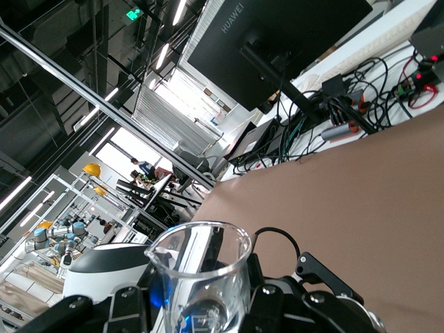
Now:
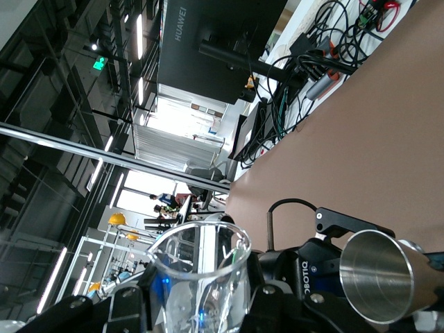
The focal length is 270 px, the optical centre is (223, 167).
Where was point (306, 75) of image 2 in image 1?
[327, 115]
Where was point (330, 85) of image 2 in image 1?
[346, 135]
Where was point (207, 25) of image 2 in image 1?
[256, 30]
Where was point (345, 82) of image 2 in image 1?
[361, 138]
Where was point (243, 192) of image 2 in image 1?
[226, 195]
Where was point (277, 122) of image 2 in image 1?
[284, 145]
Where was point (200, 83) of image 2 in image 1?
[227, 79]
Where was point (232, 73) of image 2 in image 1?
[260, 83]
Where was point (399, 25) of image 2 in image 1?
[431, 111]
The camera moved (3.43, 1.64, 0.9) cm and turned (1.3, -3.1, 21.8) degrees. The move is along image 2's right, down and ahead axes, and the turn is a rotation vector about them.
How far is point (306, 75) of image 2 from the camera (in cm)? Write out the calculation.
Match in image 1: (327, 115)
Lens distortion: small
Without the rotation = (327, 115) rotated by (-1.3, 3.1, -21.8) degrees = (317, 82)
Parallax in x = 317 − 306 = 11 px
Pixels from centre = 317 − 223 = 94 px
Depth = (focal length × move right − pixels from centre × move ahead) ÷ parallax = (270 × 3.43 − 94 × 0.9) ÷ 11 = (926.1 − 84.6) ÷ 11 = 841.5 ÷ 11 = 76.5 cm
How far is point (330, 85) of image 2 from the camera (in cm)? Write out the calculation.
Match in image 1: (346, 135)
Lens distortion: small
Without the rotation = (346, 135) rotated by (-1.3, 3.1, -21.8) degrees = (343, 93)
Parallax in x = 343 − 330 = 13 px
Pixels from centre = 343 − 223 = 120 px
Depth = (focal length × move right − pixels from centre × move ahead) ÷ parallax = (270 × 3.43 − 120 × 0.9) ÷ 13 = (926.1 − 108) ÷ 13 = 818.1 ÷ 13 = 62.9 cm
